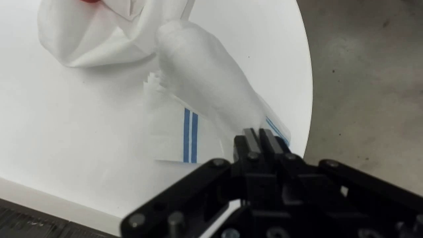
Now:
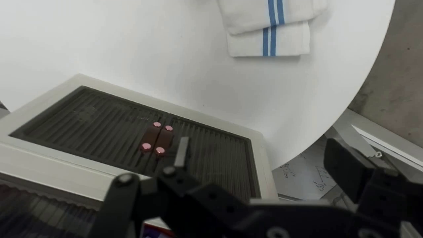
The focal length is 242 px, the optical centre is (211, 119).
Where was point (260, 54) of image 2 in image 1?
[181, 160]
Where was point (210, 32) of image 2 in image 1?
[129, 130]
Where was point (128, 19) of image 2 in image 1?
[33, 109]
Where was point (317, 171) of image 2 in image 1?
out of view
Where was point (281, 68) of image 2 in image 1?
hidden
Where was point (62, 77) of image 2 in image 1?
out of view
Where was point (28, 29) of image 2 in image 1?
out of view
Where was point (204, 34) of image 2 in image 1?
[122, 132]
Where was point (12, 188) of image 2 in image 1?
out of view
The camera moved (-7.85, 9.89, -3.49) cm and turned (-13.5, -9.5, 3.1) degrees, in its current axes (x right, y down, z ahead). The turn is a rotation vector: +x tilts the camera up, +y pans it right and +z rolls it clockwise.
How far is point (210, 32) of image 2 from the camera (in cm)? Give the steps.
Match in image 1: (129, 130)
Lens distortion: small
Corrected for the turn = (129, 130) rotated by (13.5, 9.5, -3.1) degrees = (170, 76)
Shift in y = 76 - 32 = 44 px
Pixels from centre = 76 - 119 = -43 px
Depth = (focal length * move down - pixels from centre * move ahead) / shift = (242 * 9.89 - (-43) * (-3.49)) / 44 = (2393.38 - 150.07) / 44 = 2243.31 / 44 = 51.0 cm
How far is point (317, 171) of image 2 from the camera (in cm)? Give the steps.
Match in image 1: out of view, so can't triangulate
Depth: about 109.3 cm
